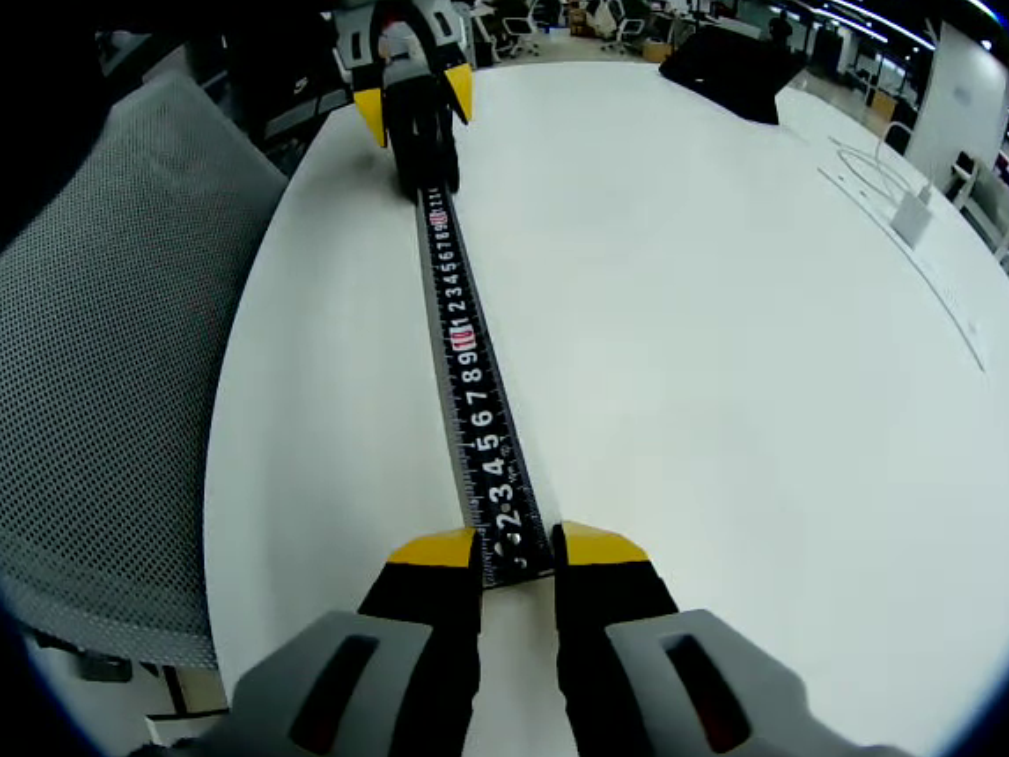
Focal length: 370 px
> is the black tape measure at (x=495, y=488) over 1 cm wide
yep
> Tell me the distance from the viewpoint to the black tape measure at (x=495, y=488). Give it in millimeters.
Seen from the camera, the black tape measure at (x=495, y=488) lies at a depth of 125 mm.
